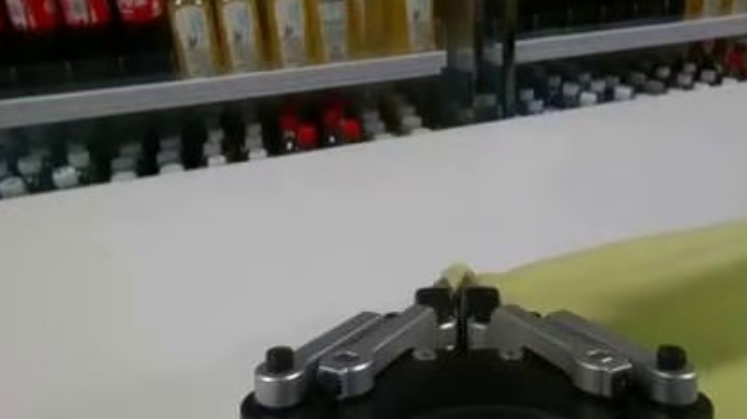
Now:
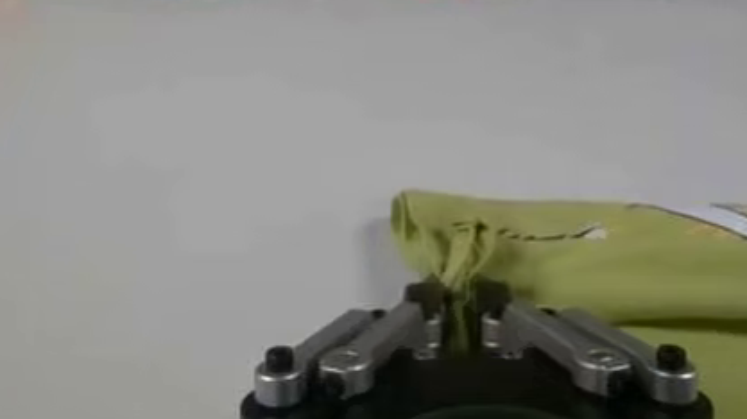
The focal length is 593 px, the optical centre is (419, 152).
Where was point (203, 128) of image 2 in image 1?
[137, 393]
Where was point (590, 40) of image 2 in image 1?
[532, 175]
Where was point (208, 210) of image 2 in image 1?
out of view
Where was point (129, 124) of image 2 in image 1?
[25, 413]
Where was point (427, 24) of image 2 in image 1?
[358, 185]
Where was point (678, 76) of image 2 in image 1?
[634, 201]
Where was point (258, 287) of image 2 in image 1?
out of view
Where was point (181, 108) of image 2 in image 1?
[95, 367]
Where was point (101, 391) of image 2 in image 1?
out of view
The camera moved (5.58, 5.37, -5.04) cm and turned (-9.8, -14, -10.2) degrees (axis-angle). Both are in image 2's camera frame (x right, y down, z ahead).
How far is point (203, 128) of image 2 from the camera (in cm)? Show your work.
In image 1: (137, 393)
Lens distortion: small
Without the rotation = (137, 393) rotated by (9.8, 14, 10.2) degrees = (283, 233)
Disparity in y = 233 − 128 = 105 px
Pixels from centre = 233 − 152 = 81 px
Depth = (focal length × move down − pixels from centre × move ahead) / disparity = (593 × 5.37 − 81 × (-5.04)) / 105 = (3184.41 − (-408.24)) / 105 = 3592.65 / 105 = 34.2 cm
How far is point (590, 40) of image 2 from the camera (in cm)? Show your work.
In image 1: (532, 175)
Lens distortion: small
Without the rotation = (532, 175) rotated by (9.8, 14, 10.2) degrees = (696, 106)
Disparity in x = 696 − 590 = 106 px
Pixels from centre = 696 − 419 = 277 px
Depth = (focal length × move right − pixels from centre × move ahead) / disparity = (593 × 5.58 − 277 × (-5.04)) / 106 = (3308.94 − (-1396.08)) / 106 = 4705.02 / 106 = 44.4 cm
